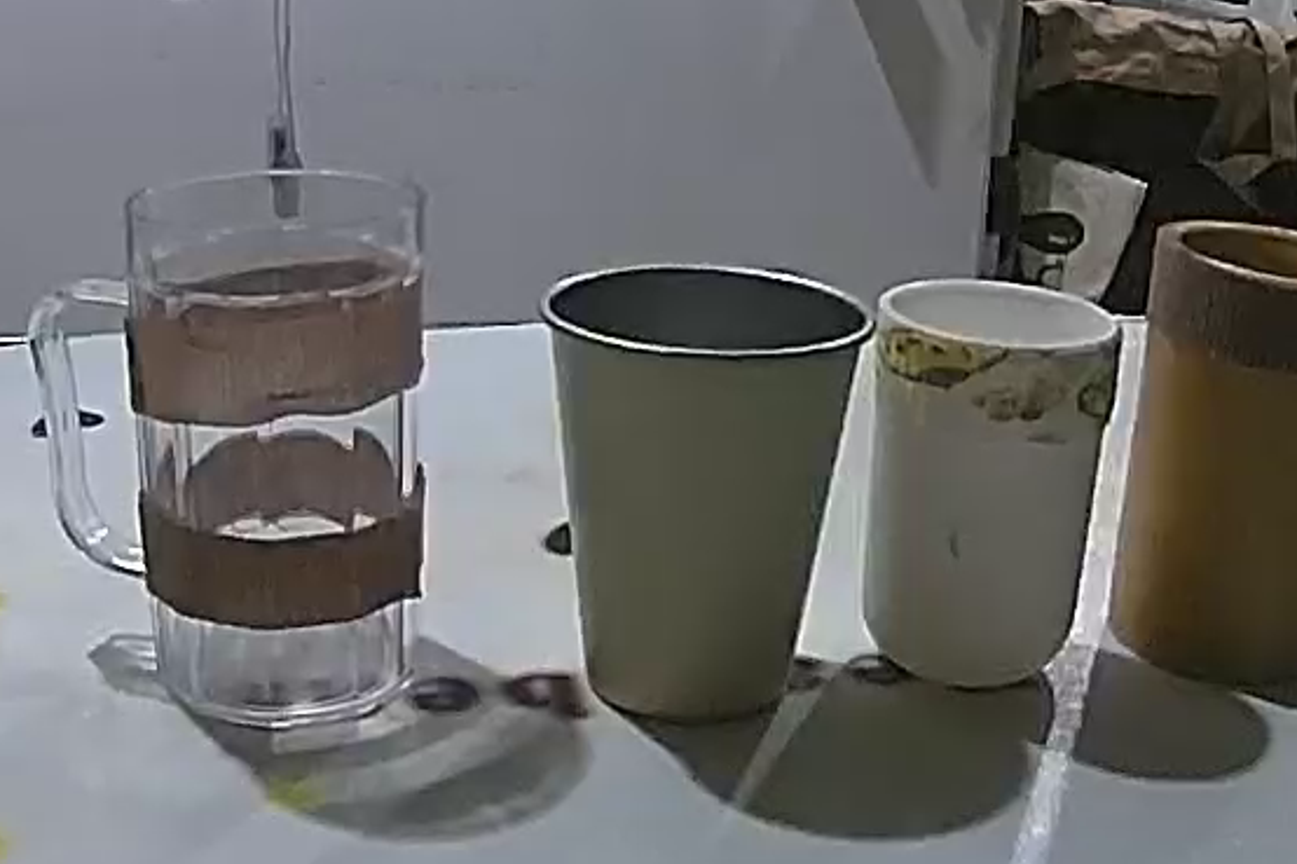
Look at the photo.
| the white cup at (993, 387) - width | 5.7 cm |
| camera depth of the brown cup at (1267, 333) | 43.7 cm |
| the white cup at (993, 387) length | 10.9 cm |
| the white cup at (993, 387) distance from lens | 42.4 cm |
